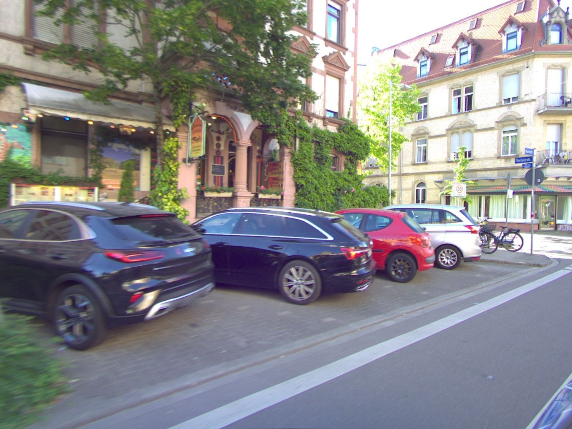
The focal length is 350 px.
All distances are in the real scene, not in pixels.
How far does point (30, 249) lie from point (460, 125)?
3092 cm

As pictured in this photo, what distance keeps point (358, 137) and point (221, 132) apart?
7612mm

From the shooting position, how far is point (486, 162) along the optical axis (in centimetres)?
2717

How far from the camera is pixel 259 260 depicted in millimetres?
5722

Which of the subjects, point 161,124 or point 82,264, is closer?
point 82,264

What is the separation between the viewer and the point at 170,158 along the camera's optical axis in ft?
33.6

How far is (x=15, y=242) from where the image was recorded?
13.4 ft

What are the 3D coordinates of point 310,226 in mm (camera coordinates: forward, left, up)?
(5949, -405, -197)

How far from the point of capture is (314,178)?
13.1 meters

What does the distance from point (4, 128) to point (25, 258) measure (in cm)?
751

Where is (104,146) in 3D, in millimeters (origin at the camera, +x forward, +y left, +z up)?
(10848, 5504, 1991)

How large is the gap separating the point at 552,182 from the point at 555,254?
15.4 metres

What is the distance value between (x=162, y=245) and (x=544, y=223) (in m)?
32.9

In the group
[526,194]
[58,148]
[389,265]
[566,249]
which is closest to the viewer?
[389,265]

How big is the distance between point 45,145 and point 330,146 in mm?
11436

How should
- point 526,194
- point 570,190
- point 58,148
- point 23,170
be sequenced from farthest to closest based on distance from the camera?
1. point 526,194
2. point 570,190
3. point 58,148
4. point 23,170

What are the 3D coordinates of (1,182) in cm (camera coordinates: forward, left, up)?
(916, 725, 80)

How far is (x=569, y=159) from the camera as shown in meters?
24.3

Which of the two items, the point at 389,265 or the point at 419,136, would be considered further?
the point at 419,136

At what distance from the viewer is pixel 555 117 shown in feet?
80.4

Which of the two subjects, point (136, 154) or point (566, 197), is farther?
point (566, 197)

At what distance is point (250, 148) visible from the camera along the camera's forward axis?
14107 millimetres

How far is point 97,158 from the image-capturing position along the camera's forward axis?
10.6 meters
